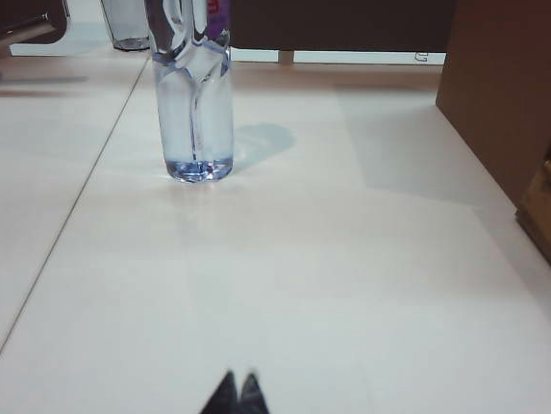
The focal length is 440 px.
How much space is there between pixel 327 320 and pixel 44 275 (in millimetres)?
188

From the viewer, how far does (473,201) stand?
381mm

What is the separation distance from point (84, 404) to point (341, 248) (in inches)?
7.52

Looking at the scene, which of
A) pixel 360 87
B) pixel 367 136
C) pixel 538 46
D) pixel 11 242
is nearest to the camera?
pixel 11 242

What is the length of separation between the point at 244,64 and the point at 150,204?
1.213ft

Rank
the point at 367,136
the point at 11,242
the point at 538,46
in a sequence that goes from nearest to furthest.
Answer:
the point at 11,242 < the point at 538,46 < the point at 367,136

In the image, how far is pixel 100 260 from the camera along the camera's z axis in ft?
1.001

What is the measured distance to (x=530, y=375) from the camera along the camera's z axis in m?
0.242

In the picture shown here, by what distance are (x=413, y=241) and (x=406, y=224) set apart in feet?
0.068

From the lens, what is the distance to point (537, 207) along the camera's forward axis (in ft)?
1.093

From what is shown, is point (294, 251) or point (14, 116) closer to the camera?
point (294, 251)

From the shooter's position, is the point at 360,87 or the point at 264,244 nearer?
the point at 264,244

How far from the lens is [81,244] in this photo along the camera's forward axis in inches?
12.54

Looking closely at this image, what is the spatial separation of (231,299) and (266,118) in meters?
0.277

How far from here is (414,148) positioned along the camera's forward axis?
0.457 meters

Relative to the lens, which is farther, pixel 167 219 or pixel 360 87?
pixel 360 87

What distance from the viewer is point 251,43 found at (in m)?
0.630

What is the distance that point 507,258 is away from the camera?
322 mm

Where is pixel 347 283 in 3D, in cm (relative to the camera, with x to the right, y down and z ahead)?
(4.9, 5.2, 29.5)

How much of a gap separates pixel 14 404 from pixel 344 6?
58.3 cm

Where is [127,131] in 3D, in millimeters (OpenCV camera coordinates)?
(-156, -79, 465)

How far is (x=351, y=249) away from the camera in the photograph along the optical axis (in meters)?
0.323

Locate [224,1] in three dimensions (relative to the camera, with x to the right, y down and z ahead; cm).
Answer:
(-3.6, -14.6, 31.5)
